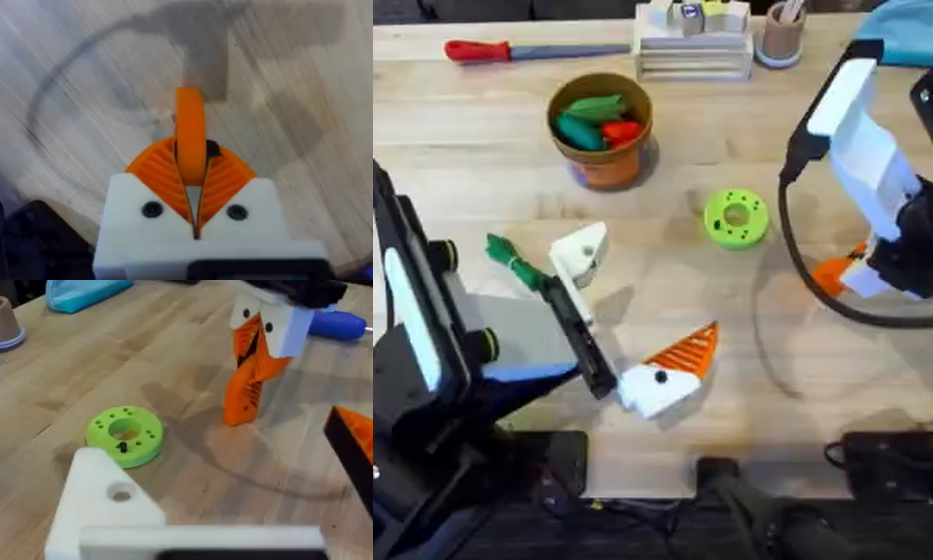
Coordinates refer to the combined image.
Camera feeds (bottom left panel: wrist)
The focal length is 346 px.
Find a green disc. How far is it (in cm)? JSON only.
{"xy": [124, 432], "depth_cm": 41.7}
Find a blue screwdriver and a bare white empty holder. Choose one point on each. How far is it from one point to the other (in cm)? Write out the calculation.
Blue screwdriver: pixel (338, 324), depth ≈ 57.7 cm
Bare white empty holder: pixel (100, 506), depth ≈ 10.1 cm
Gap across the image ≈ 35.0 cm
Depth gap = 57.7 − 10.1 = 47.6 cm
Straight-line distance = √(gap across the image² + depth gap²) = √(35.0² + 47.6²) = 59.1 cm
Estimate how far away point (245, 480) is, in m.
0.366
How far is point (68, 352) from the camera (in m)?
0.568
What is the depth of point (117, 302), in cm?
72.7
